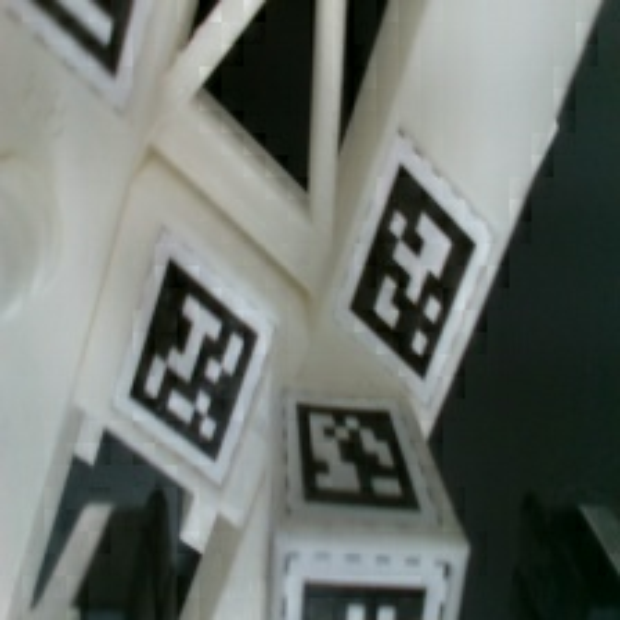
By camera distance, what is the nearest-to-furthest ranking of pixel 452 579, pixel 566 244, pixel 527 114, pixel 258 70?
pixel 452 579 < pixel 527 114 < pixel 258 70 < pixel 566 244

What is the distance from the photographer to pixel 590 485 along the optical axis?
21.4 cm

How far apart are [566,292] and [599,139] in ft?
0.123

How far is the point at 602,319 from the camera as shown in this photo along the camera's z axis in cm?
19.6

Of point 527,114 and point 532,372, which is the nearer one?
point 527,114

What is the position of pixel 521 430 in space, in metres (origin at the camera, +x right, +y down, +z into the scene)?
(0.096, 0.033, 0.204)

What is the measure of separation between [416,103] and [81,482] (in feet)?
0.597

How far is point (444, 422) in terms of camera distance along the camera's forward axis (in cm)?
20.0

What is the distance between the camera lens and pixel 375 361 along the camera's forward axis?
0.345 feet

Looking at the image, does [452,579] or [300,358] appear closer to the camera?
[452,579]

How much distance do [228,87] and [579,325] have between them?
6.40 inches

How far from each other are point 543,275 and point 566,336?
0.021 meters

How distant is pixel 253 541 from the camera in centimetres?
11.2

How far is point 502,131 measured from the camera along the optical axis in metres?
0.099

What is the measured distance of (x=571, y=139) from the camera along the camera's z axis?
17.9cm

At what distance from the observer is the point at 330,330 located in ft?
0.338

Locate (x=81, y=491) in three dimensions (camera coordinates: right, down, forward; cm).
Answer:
(-10.8, 4.8, 20.3)

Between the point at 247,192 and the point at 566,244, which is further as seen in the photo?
the point at 566,244

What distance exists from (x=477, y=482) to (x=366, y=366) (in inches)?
5.06

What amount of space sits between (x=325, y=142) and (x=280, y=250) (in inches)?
0.70

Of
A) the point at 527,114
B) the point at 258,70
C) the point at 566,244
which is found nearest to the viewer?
the point at 527,114

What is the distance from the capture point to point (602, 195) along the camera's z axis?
0.606ft

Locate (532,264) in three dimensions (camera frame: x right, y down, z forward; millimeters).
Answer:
(93, -10, 187)
